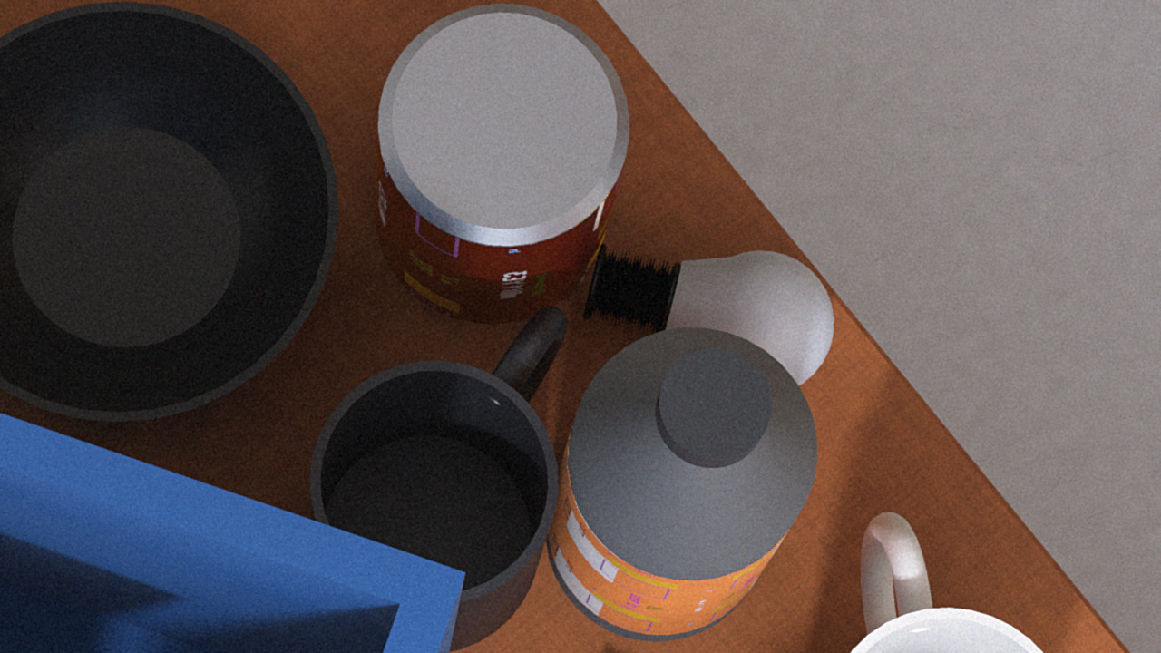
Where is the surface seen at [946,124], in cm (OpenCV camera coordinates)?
(18.5, -10.2, 195.1)

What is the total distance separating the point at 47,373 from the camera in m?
1.197

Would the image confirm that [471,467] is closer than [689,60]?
Yes

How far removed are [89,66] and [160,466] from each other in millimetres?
128

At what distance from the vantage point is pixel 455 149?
3.700ft

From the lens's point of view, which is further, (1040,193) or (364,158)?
(1040,193)

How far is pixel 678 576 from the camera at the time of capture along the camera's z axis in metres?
1.088

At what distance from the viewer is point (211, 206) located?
1.228 m

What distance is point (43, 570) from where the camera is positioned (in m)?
1.148

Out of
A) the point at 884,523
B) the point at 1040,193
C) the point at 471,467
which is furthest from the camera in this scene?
the point at 1040,193

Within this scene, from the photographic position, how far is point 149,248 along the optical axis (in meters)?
1.224

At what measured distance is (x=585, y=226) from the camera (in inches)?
44.93

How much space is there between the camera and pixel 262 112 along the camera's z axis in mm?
1217

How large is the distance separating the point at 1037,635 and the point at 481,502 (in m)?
0.180

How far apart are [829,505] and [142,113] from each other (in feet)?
0.824

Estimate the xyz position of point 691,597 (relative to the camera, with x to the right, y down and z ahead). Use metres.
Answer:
(0.032, 0.079, 1.124)

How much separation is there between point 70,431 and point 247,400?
0.184ft
